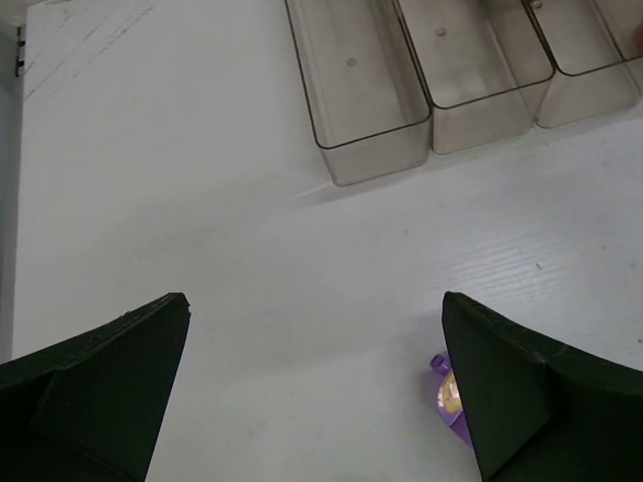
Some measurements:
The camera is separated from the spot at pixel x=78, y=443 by 8.6 cm.
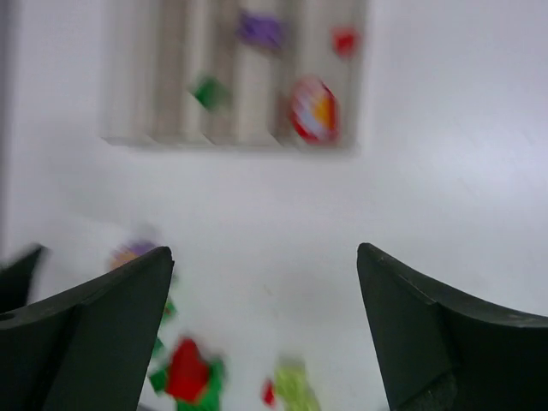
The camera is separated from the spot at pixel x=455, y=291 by 9.0 cm.
